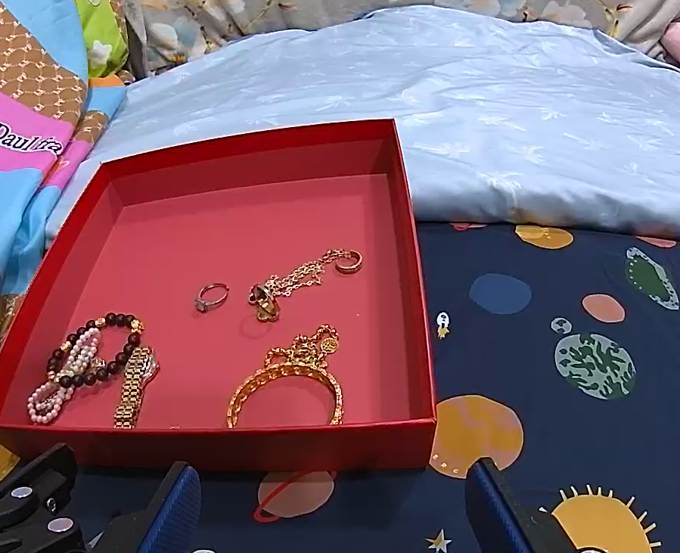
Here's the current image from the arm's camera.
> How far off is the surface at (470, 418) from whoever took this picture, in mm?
I'd say 218 mm.
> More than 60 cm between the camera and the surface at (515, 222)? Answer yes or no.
No
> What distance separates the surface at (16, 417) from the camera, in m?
It's 0.223 m away.
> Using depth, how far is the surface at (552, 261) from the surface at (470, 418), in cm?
15.8 cm
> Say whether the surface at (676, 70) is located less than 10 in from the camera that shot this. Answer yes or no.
No
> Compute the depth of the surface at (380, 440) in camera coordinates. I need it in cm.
Depth: 17.6 cm.
